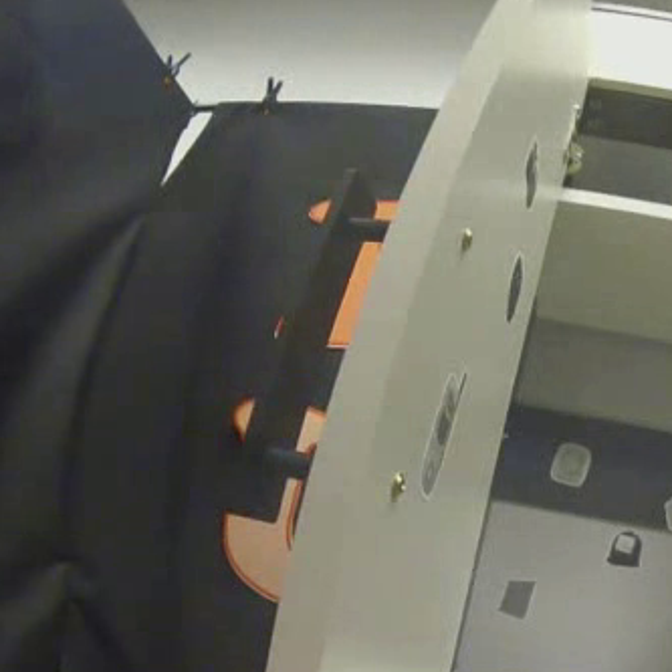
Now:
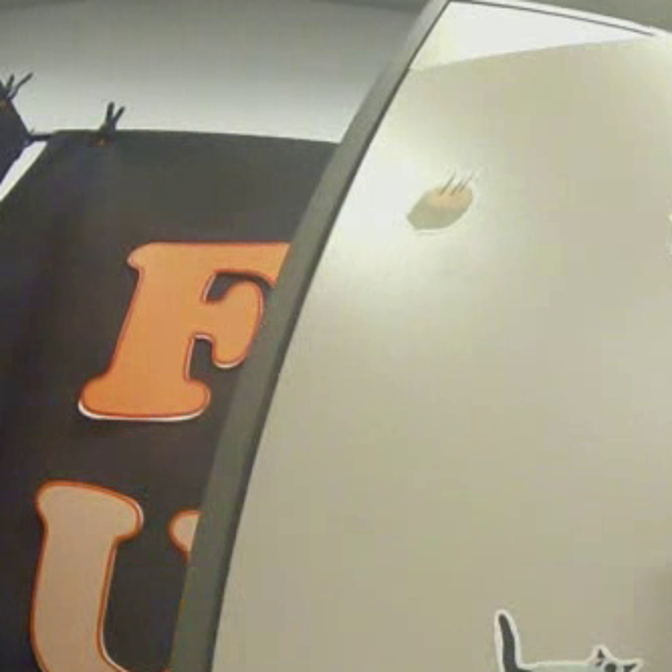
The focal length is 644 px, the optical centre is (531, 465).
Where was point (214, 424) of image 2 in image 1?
hidden
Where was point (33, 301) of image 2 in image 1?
[219, 254]
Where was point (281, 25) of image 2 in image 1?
[414, 3]
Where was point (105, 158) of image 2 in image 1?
[271, 127]
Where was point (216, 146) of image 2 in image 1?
[376, 118]
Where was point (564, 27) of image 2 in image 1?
out of view
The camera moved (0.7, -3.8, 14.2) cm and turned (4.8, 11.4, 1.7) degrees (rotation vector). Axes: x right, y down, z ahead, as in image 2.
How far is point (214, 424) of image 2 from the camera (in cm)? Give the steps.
In image 1: hidden, so can't triangulate
Estimated depth: about 70.8 cm
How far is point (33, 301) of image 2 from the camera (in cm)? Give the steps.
In image 1: (219, 254)
Lens distortion: too large to triangulate
Estimated depth: about 67.8 cm
